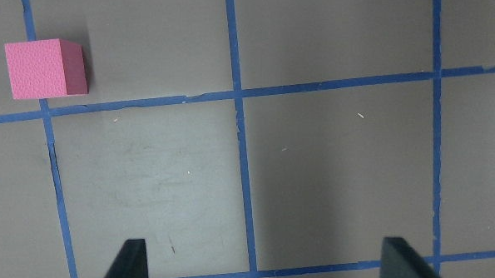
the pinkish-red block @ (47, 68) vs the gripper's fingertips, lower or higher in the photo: higher
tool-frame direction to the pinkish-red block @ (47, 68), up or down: up
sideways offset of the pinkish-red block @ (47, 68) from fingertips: left 217 mm
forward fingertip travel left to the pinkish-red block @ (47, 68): 268 mm
